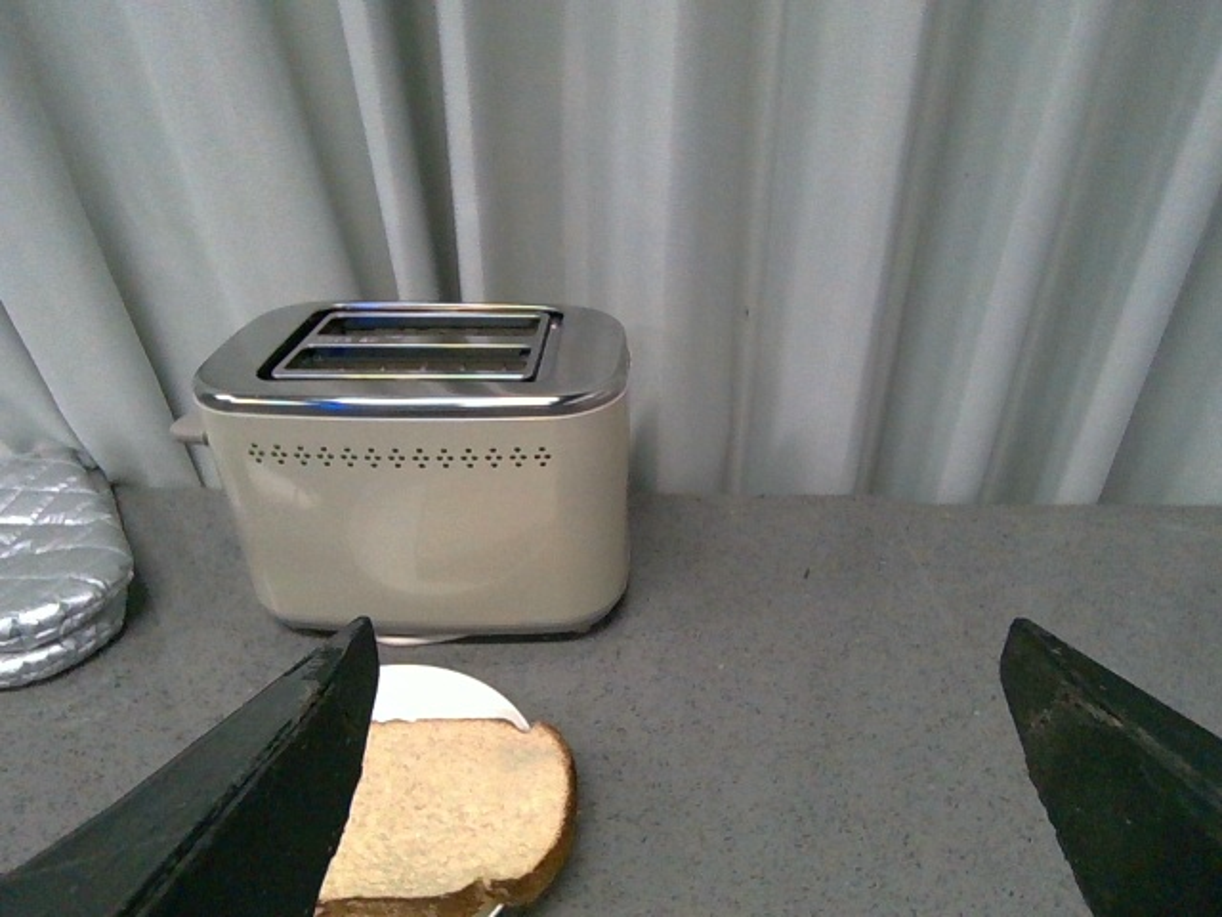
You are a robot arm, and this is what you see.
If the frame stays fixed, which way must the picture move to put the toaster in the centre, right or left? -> right
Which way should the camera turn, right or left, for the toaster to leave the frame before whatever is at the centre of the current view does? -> right
